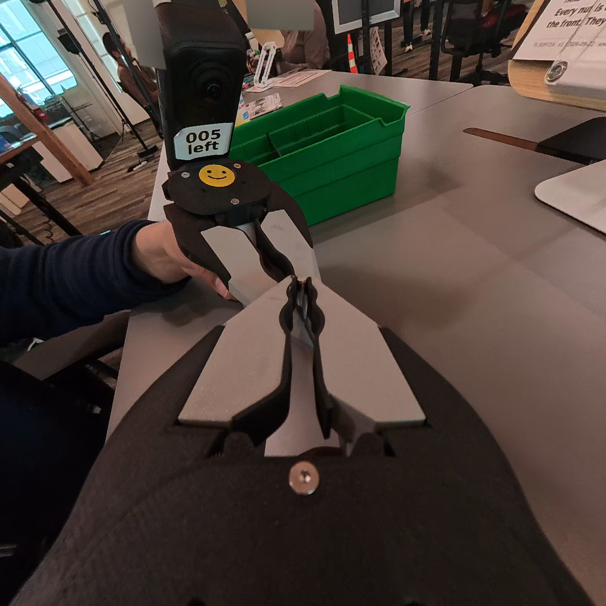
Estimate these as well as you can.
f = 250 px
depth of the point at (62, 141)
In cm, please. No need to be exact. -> 405 cm.
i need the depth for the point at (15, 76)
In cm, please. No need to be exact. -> 421 cm.
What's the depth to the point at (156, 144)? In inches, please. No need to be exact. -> 178 in.
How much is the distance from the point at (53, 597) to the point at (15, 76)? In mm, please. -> 7357 mm.
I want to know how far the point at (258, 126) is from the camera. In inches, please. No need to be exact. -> 17 in.
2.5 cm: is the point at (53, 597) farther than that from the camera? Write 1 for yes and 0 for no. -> 1
